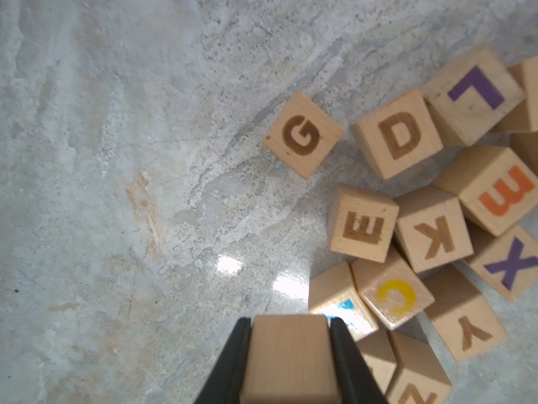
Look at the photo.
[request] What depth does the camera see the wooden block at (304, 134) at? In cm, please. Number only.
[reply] 11.9
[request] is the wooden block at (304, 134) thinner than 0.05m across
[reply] yes
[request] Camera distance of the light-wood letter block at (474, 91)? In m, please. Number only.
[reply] 0.107
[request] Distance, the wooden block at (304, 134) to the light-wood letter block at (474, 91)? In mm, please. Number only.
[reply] 77
